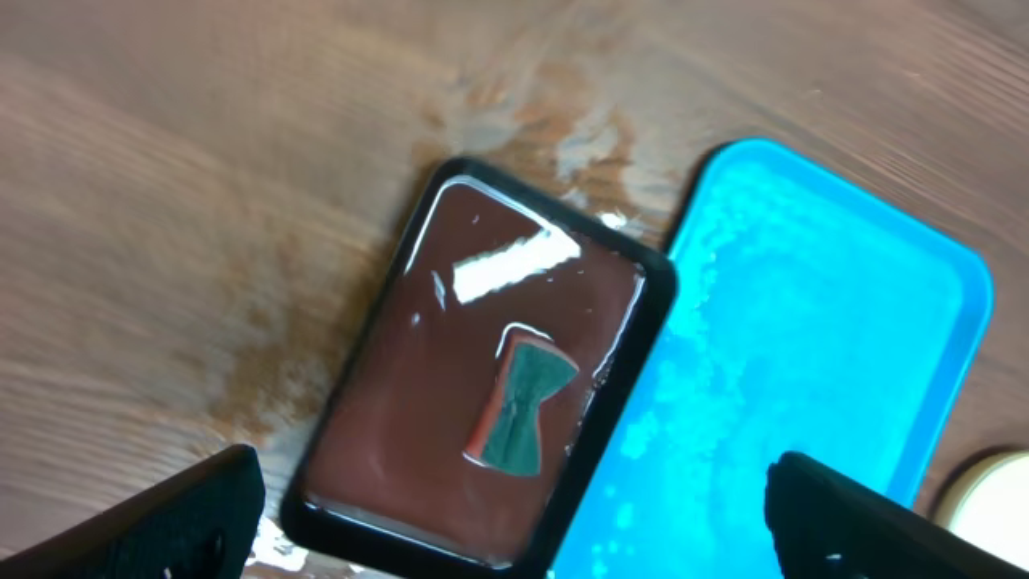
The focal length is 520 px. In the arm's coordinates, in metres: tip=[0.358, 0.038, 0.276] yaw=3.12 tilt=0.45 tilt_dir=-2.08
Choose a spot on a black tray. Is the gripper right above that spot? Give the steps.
Black tray: at (452, 370)
Spot straight below the gripper: (428, 315)
Offset right in the picture ≈ 0.017 m
Offset up in the picture ≈ -0.040 m
Picture right, in the arm's axes = (cos(yaw), sin(yaw)) = (cos(3.12), sin(3.12)) = (-1.000, 0.022)
Picture up, in the arm's axes = (-sin(yaw), cos(yaw)) = (-0.022, -1.000)
Move = offset right × picture right + offset up × picture up = 0.017 × (-1.000, 0.022) + (-0.040) × (-0.022, -1.000) = (-0.016, 0.040) m
New position = tip + move = (0.358, 0.038) + (-0.016, 0.040) = (0.342, 0.078) m
Length of the move = √((-0.016)² + 0.040²) = 0.043 m
Lined up (within 0.02 m)? 0.043 ≥ 0.02, so no
